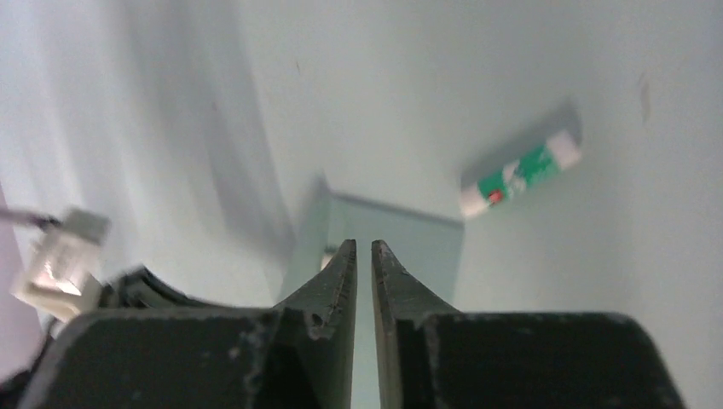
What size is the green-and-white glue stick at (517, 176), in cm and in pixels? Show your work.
True span ≈ 7.9 cm
Endpoints: (462, 210), (575, 143)
Span in the image = √((575 − 462)² + (210 − 143)²) = 131 px
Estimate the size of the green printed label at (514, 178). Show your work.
True span ≈ 4.8 cm
Endpoints: (483, 195), (553, 157)
Span in the image = √((553 − 483)² + (195 − 157)²) = 80 px
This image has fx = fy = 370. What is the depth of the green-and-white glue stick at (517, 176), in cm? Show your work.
Distance = focal length × true span ÷ span in the image = 370 × 7.9 ÷ 131 = 22.3 cm
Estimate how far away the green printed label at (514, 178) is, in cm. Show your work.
Distance = focal length × true span ÷ span in the image = 370 × 4.8 ÷ 80 = 22.2 cm
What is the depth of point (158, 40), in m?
0.367
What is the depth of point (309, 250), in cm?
32.5
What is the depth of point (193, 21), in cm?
34.0
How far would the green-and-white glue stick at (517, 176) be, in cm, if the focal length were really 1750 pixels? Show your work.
Distance = focal length × true span ÷ span in the image = 1750 × 7.9 ÷ 131 = 105.5 cm
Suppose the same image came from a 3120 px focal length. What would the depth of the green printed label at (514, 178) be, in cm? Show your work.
Distance = focal length × true span ÷ span in the image = 3120 × 4.8 ÷ 80 = 187.2 cm
